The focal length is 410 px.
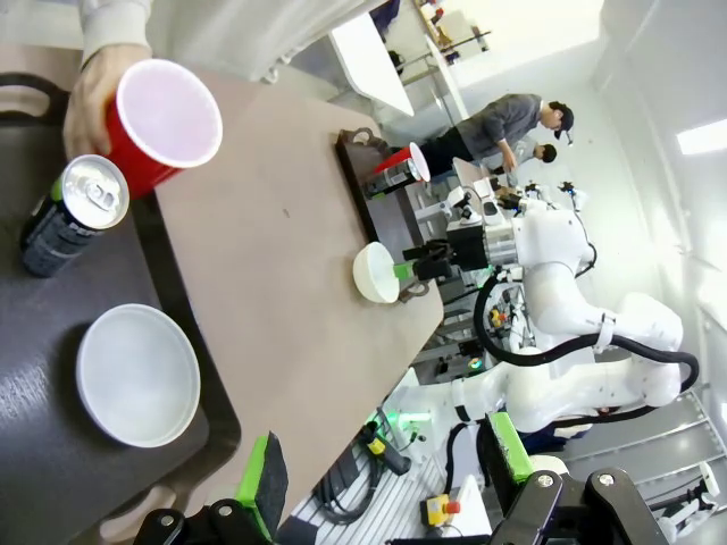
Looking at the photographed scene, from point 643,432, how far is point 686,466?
0.656 m

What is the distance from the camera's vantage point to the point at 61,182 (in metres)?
0.195

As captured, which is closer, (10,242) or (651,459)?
(10,242)

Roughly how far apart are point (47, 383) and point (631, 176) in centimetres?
477.3

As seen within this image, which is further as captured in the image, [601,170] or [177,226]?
[601,170]

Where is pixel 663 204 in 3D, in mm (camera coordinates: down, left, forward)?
(-759, -3069, 3227)

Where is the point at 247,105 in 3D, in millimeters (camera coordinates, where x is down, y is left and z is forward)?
(-280, 170, 600)

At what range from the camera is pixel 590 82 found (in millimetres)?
3668

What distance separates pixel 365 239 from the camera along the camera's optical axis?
33.51 inches

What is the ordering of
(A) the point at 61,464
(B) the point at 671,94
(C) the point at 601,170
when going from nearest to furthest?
(A) the point at 61,464 < (B) the point at 671,94 < (C) the point at 601,170

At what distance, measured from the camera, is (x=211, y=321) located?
45.2 cm

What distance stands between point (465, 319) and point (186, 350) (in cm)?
241.5

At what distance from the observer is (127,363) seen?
328 millimetres

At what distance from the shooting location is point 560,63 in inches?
137.02

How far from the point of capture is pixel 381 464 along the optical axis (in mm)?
934

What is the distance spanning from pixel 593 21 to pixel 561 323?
429.4 cm

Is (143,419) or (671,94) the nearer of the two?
(143,419)

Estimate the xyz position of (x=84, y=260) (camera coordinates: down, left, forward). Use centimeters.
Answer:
(-1.9, 24.8, 32.4)

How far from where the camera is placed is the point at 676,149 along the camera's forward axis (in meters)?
2.808

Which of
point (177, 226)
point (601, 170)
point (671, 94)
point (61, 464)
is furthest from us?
point (601, 170)

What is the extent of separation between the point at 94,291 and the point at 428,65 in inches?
162.41

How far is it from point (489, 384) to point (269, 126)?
717mm

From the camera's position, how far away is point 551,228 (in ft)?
1.904
